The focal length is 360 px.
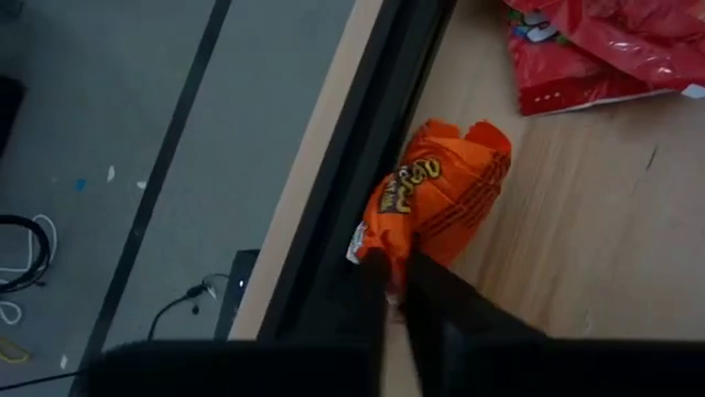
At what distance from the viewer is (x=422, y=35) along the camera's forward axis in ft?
0.377

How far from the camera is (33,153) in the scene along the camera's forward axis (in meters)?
1.517

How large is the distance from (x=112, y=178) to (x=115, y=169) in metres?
0.035

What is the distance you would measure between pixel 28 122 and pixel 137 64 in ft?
2.093

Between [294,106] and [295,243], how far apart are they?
1086 mm

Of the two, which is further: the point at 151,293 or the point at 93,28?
the point at 93,28

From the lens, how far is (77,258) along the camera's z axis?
1.356m

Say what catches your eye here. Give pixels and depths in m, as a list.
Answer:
- orange wrapped candy (446,188): 0.100 m

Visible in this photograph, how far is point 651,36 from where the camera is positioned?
3.91 inches

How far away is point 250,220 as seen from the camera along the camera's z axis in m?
1.141

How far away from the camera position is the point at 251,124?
1.184m

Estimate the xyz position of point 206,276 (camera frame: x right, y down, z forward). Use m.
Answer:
(-0.487, 0.244, 1.167)

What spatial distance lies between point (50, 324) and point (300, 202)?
1759mm

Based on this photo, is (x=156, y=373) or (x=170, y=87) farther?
(x=170, y=87)

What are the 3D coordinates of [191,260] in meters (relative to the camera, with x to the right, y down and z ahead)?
(-0.549, 0.198, 1.193)

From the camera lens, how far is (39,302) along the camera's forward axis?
1.395 meters

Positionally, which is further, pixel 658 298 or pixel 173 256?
pixel 173 256

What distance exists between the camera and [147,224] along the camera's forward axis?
1271 mm
